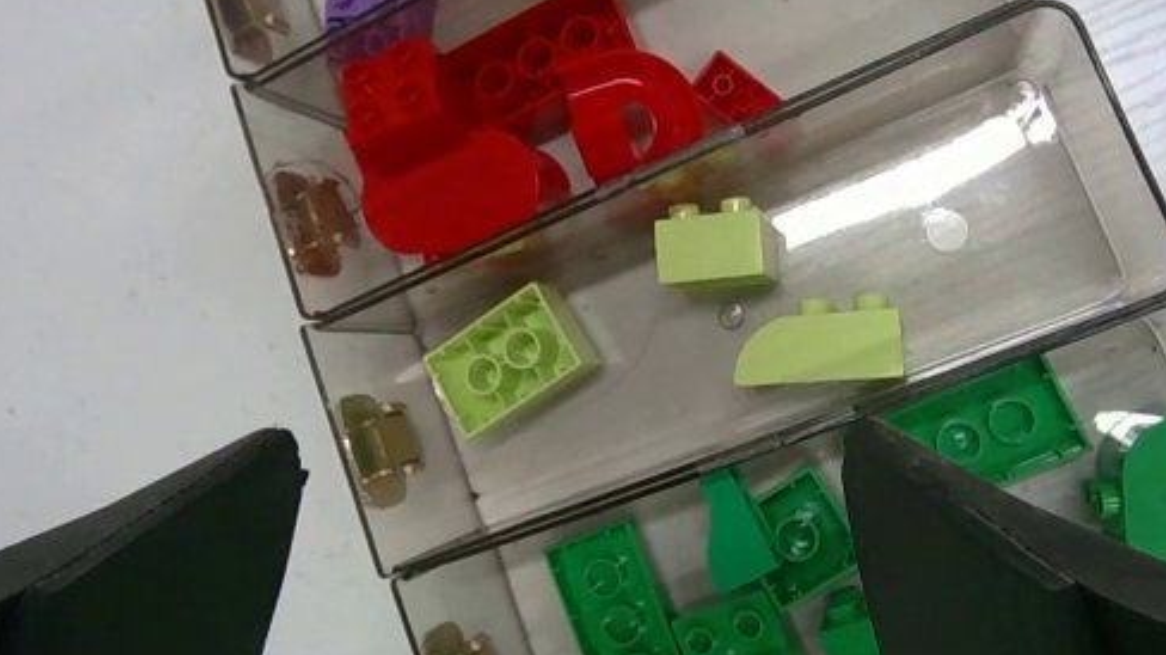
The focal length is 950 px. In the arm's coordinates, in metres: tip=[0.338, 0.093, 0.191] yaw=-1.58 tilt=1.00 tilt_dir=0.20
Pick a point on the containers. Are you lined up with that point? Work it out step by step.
Containers: at (383, 443)
Going straight down, the gripper lands at: (751, 426)
Error right in the picture: about -0.108 m
Error up in the picture: about -0.004 m
Picture right, in the arm's axes = (cos(yaw), sin(yaw)) = (cos(-1.58), sin(-1.58)) = (-0.009, -1.000)
Picture up, in the arm's axes = (-sin(yaw), cos(yaw)) = (1.000, -0.009)
Move = error right * picture right + error up * picture up = -0.108 * (-0.009, -1.000) + (-0.004) * (1.000, -0.009) = (-0.003, 0.108) m
Goal = tip + move = (0.338, 0.093) + (-0.003, 0.108) = (0.335, 0.201) m
Length of the move = sqrt((-0.003)^2 + 0.108^2) = 0.108 m
Lined up (within 0.02 m)? 0.108 >= 0.02, so no
